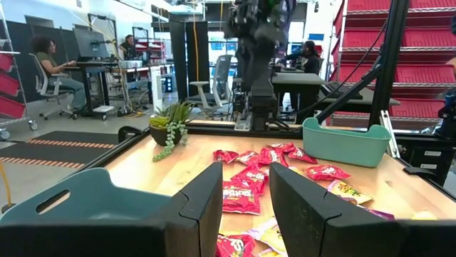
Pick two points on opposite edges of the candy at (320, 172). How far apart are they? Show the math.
Real size ≈ 8.4 cm
Endpoints: (306, 172), (345, 172)
Size in pixels = 345 − 306 = 39 px
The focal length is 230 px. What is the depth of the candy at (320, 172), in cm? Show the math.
Depth = focal length × real size / size in pixels = 230 × 8.4 / 39 = 49.5 cm
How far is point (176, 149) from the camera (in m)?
0.647
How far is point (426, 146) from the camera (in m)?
0.715
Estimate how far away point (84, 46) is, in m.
3.902
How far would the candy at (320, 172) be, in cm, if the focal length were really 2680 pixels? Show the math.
Depth = focal length × real size / size in pixels = 2680 × 8.4 / 39 = 577.2 cm
